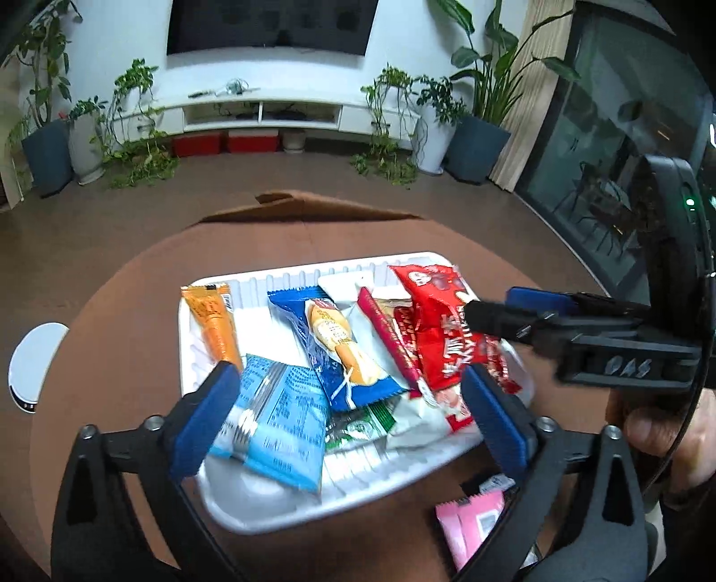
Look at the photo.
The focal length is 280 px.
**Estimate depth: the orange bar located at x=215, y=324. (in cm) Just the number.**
17.8

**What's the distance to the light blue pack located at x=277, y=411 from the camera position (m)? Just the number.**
0.135

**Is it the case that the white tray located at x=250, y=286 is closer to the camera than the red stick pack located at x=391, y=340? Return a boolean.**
False

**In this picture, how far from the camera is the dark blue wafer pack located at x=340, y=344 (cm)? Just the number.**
17.4

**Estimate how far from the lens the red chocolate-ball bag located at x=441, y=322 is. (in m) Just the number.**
0.194

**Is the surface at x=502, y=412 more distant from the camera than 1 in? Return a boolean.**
True

